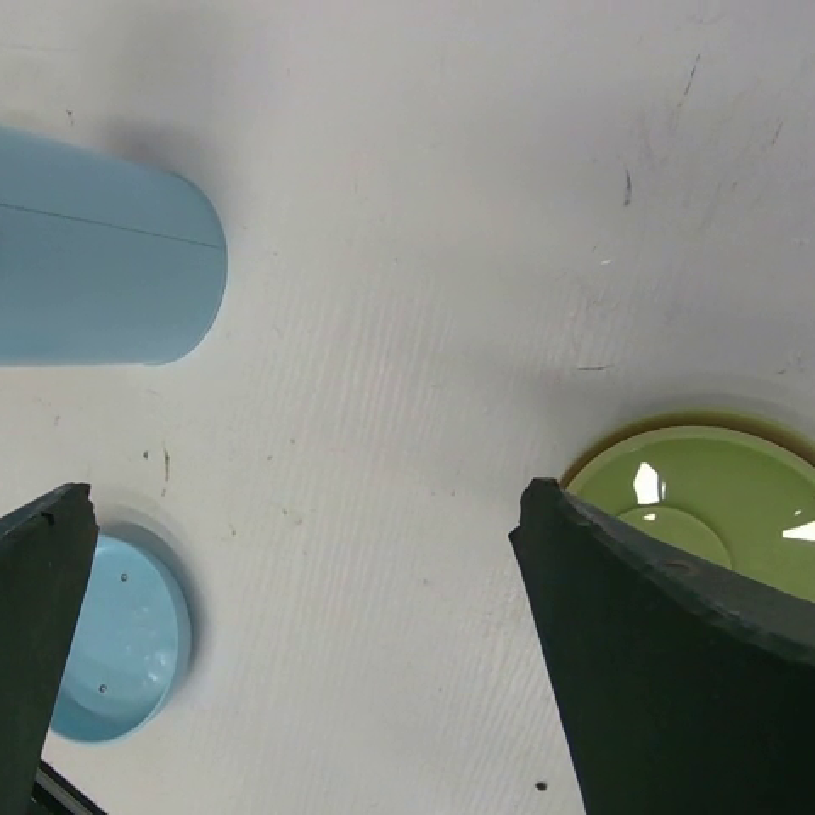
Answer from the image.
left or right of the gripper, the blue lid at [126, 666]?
Left
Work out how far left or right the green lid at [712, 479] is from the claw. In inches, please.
5.6 in right
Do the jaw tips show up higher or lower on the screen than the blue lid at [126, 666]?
Higher
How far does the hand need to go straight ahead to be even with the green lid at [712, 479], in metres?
~0.063 m
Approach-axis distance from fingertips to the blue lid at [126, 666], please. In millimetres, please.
~73 mm
